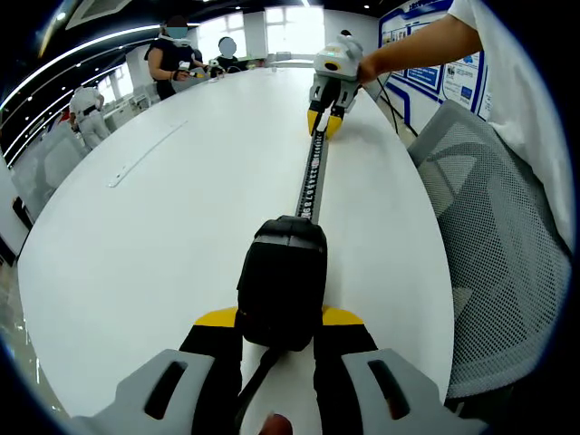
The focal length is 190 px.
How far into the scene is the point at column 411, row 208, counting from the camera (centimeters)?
Approximately 22.3 centimeters.
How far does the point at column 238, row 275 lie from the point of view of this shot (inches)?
6.9 inches from the camera.
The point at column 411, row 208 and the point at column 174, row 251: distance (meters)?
They're about 0.306 meters apart.
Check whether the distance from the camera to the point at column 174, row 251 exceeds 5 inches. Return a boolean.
True
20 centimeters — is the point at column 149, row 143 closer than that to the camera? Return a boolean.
False
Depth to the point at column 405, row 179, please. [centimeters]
Looks like 26.3 centimeters.
